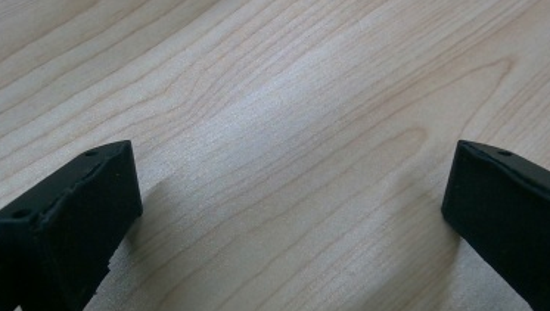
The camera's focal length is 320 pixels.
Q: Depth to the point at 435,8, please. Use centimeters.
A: 13.5
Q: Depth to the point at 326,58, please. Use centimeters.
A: 12.3
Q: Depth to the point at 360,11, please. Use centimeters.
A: 13.3
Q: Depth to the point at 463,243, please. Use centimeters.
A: 9.8
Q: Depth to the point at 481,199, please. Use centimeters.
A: 7.4
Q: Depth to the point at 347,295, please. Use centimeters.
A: 9.1
